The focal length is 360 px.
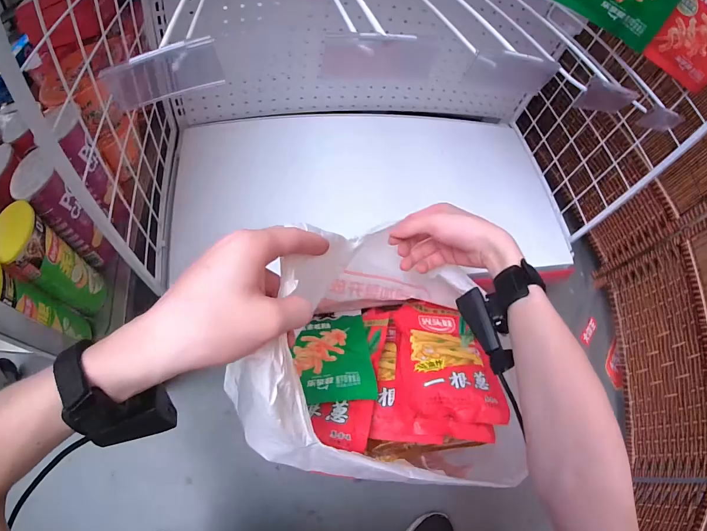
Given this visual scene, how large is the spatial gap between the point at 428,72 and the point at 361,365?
52.5cm

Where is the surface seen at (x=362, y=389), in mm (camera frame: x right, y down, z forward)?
(10, 141, 395)

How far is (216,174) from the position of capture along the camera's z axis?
57.8 cm

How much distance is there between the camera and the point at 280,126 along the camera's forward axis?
0.623m

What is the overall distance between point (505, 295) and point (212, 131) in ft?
1.852

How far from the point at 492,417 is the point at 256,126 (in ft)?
1.997

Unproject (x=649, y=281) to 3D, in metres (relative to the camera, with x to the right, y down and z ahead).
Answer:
(0.653, 0.022, 0.600)

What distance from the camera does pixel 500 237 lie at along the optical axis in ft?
1.112

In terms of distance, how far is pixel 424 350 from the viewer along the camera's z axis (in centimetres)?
45.4

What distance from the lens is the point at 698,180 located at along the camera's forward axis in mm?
447

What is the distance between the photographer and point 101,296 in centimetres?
42.5

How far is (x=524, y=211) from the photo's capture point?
627 mm

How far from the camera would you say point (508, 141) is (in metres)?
0.689

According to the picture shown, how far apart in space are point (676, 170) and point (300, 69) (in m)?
0.748

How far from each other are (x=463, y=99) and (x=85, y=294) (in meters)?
0.753

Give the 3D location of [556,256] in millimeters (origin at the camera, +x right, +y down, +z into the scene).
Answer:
(373, -22, 591)

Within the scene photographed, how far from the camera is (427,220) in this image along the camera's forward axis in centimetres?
38.0

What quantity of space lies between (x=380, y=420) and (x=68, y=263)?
42.4cm
